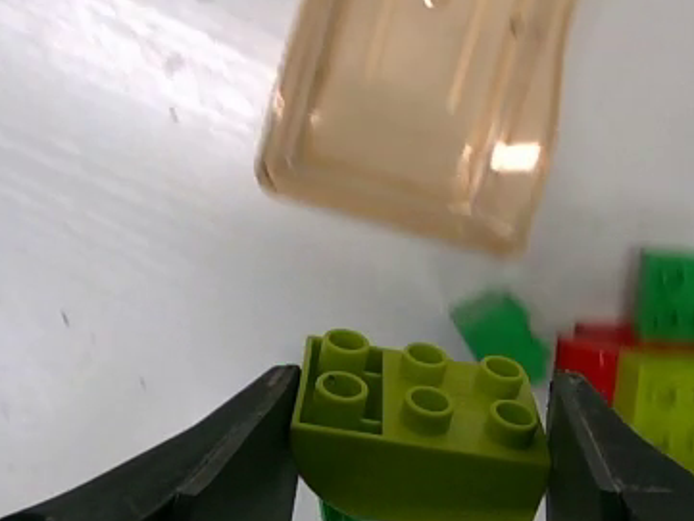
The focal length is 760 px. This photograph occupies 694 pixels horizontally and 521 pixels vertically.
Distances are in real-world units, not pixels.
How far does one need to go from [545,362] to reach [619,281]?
5.3 cm

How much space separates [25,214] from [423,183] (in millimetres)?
141

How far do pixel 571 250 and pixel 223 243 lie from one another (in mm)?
132

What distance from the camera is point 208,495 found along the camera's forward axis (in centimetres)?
9.4

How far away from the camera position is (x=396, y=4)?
0.891 ft

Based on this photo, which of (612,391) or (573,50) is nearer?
(612,391)

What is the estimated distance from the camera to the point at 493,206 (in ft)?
0.930

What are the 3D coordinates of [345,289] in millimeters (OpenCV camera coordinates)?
(0, 11, 287)

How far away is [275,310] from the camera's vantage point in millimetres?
288

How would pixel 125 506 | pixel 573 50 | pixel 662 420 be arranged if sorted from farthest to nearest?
pixel 573 50, pixel 662 420, pixel 125 506

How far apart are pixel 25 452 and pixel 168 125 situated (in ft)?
0.438

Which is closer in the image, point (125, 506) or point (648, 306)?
point (125, 506)

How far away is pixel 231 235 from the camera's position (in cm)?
28.3

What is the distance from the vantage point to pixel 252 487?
4.44 inches

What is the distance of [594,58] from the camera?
27.6 centimetres

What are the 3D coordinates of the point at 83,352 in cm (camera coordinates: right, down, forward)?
(-9.6, 3.4, 28.9)

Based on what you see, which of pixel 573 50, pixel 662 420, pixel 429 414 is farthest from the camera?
pixel 573 50

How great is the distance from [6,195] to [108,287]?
4.6 centimetres

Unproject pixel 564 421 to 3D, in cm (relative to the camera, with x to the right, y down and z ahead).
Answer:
(3.2, 2.4, 10.9)

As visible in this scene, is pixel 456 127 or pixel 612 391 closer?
pixel 612 391

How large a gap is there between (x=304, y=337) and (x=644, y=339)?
0.415ft

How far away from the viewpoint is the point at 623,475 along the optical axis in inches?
3.40

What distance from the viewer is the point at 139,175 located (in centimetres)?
28.0
